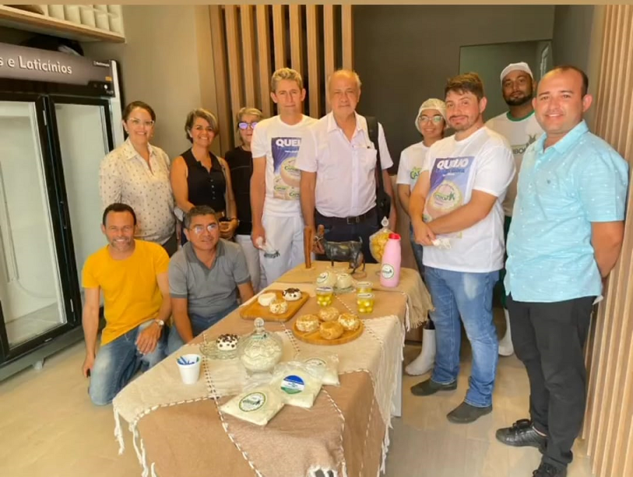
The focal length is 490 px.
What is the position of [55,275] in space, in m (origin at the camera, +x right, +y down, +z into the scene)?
(-1.65, 0.24, 3.14)

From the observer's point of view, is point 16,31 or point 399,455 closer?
point 399,455

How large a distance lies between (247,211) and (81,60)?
1406 mm

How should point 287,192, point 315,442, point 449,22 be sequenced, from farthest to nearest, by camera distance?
point 449,22
point 287,192
point 315,442

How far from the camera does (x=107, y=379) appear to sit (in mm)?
2484

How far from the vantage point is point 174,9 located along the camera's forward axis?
357cm

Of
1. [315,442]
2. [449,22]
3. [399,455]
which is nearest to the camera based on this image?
[315,442]

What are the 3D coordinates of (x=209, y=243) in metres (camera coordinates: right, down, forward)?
(-0.49, 0.02, 2.25)

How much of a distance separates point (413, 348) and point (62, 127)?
2.69 meters

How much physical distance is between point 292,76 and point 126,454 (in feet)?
6.40

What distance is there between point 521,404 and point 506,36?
11.3 feet

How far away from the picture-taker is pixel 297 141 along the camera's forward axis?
266 cm

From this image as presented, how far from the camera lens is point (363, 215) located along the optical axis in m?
2.58

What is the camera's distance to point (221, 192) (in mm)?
2998

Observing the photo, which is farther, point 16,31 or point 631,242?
point 16,31

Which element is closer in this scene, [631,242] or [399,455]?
[631,242]

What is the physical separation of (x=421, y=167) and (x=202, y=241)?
1172 millimetres

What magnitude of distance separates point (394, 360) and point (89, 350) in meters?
1.60

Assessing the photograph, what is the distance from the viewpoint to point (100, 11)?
344 cm

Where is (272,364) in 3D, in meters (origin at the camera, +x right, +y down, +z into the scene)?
(-0.12, 0.35, 1.36)

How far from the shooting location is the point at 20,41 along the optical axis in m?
3.20

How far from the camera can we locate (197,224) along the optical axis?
2.21 metres

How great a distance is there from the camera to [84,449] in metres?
2.16
